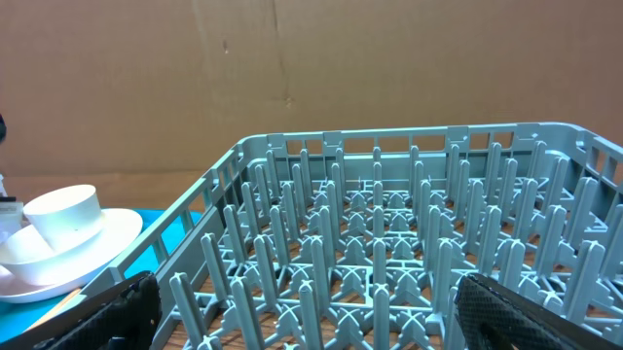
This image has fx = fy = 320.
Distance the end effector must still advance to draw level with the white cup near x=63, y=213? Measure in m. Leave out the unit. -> 0.247
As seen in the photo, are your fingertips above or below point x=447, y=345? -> above
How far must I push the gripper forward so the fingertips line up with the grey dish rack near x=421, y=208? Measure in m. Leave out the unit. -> 0.272
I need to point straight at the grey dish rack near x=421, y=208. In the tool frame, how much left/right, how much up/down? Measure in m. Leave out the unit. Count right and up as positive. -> (0.139, -0.134)
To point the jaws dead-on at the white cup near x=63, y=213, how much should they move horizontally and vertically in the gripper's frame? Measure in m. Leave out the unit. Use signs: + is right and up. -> (-0.295, -0.128)
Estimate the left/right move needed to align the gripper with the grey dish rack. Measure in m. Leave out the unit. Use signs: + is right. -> 0.139
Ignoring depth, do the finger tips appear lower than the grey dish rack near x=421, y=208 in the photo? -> yes
